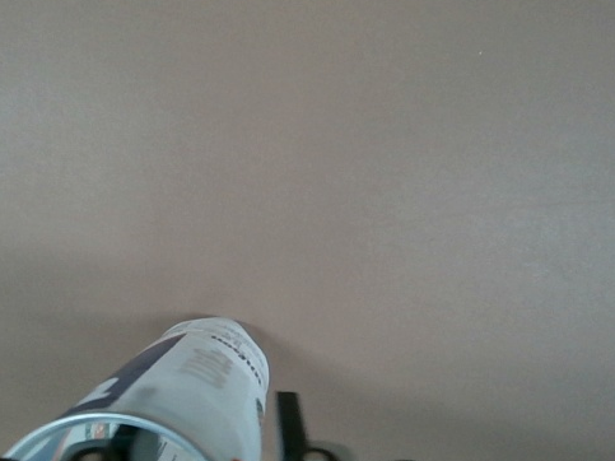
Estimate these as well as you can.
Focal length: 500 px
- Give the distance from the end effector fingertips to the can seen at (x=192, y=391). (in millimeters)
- 24 mm.
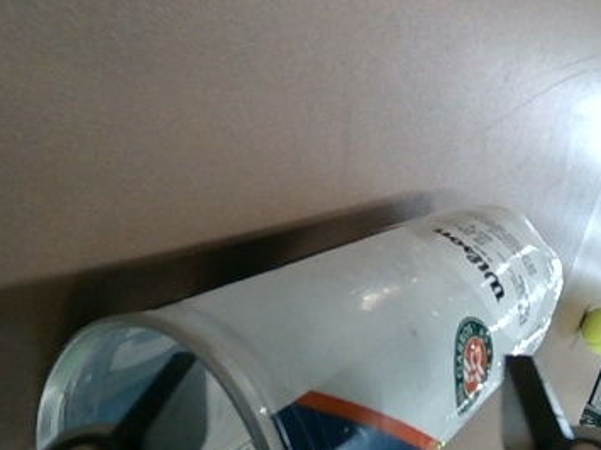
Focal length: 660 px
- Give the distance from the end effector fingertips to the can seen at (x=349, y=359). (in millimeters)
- 13 mm.
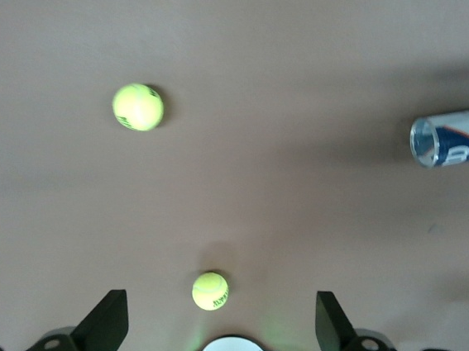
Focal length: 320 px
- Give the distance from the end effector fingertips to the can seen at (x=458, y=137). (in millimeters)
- 447 mm.
